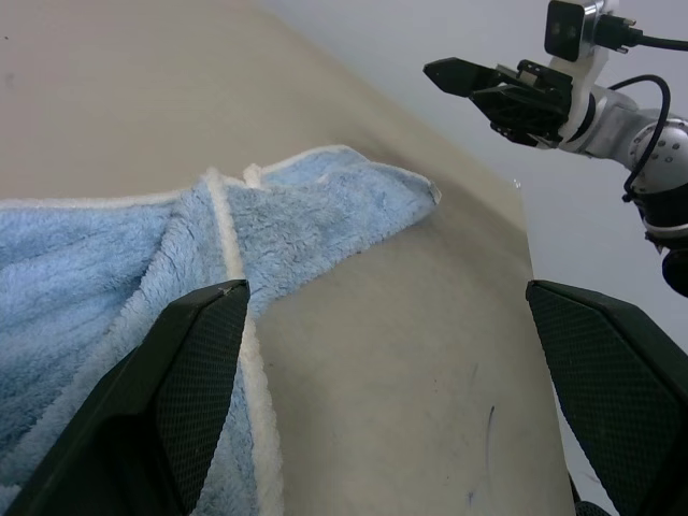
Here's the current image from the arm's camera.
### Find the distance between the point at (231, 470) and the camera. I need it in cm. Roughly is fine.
The camera is 14 centimeters from the point at (231, 470).

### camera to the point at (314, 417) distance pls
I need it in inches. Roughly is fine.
Approximately 7 inches.

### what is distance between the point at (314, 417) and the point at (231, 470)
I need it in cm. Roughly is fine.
They're about 5 centimeters apart.

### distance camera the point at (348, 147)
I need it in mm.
About 415 millimeters.

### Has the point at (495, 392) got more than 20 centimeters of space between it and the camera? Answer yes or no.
yes

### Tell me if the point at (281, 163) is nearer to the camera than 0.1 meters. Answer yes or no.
no

